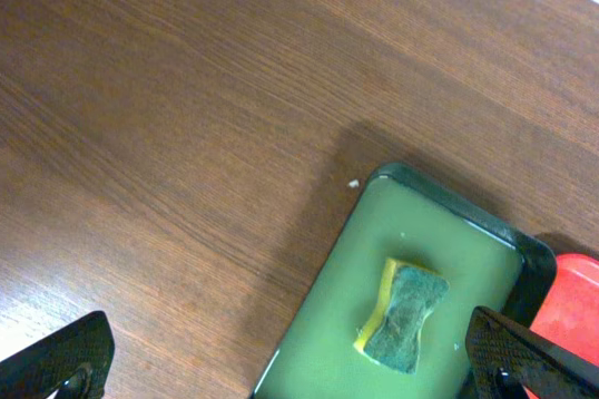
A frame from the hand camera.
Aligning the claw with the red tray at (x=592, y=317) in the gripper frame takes 12 inches right and 7 inches down.
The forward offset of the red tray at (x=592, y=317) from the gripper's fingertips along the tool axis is 8 inches.
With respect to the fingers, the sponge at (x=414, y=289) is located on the right.
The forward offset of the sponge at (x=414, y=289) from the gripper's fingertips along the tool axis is 7 inches.
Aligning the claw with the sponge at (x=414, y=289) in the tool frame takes 4 inches right and 6 inches down.
